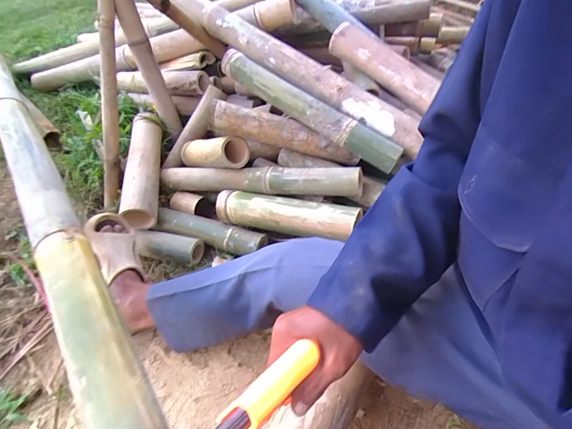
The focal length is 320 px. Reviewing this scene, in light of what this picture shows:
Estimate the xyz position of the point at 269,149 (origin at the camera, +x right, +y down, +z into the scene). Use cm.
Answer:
(-4.4, -17.5, 85.2)

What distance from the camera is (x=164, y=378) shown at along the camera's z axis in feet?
2.024

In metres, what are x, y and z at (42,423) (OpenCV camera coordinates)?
(-0.445, 0.382, 0.579)

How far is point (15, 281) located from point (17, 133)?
1.175ft

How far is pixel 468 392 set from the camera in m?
0.336

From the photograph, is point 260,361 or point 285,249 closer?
point 285,249

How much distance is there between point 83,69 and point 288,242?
4.010ft

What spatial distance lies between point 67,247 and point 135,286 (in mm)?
165

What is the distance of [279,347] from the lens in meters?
0.294

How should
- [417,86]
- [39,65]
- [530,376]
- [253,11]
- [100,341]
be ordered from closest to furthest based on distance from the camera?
[530,376]
[100,341]
[417,86]
[253,11]
[39,65]

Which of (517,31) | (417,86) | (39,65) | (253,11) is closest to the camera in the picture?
(517,31)

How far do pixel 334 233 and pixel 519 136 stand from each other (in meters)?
0.477

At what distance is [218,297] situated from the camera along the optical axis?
21.24 inches

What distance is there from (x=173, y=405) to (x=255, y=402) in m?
0.393

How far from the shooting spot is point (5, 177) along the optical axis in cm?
97.1

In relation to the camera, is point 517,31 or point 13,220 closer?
point 517,31

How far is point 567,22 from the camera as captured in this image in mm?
179

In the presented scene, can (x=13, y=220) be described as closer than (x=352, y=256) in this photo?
No

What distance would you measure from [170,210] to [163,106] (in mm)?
347

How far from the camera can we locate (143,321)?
62.9 centimetres

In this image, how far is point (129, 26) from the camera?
2.711 feet

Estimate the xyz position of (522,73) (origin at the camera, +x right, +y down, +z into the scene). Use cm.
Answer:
(14.8, -8.9, 19.8)

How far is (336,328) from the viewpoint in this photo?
289mm
